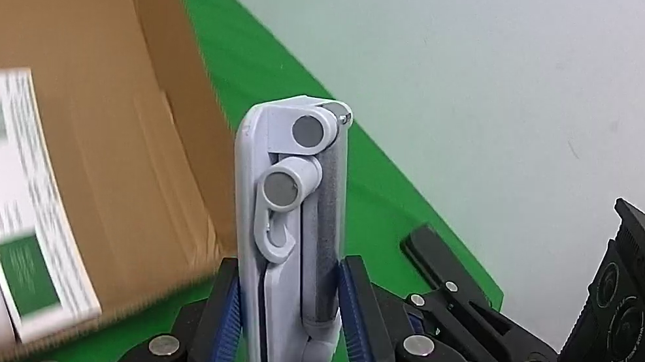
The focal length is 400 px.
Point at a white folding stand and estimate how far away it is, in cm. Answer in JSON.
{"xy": [287, 220], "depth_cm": 11.5}
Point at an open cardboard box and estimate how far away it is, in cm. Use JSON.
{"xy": [157, 77], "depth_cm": 40.6}
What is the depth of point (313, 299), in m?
0.119
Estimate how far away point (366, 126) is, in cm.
76.9
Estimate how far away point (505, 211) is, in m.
0.637
